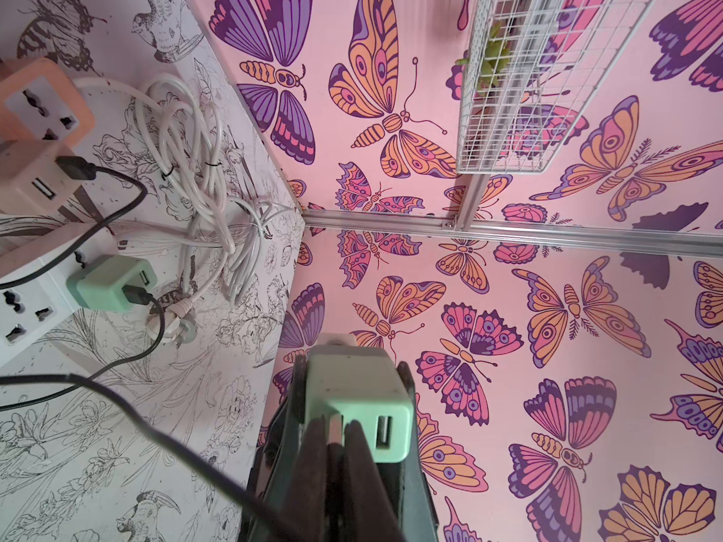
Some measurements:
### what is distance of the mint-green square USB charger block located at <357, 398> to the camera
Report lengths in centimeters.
11.4 cm.

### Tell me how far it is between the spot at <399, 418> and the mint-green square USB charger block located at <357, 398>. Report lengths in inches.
0.7 in.

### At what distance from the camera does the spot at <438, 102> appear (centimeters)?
48.5 cm.

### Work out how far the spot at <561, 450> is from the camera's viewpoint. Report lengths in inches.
24.6 in.

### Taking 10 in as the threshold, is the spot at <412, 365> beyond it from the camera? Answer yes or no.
Yes.

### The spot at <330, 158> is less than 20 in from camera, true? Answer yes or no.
No.

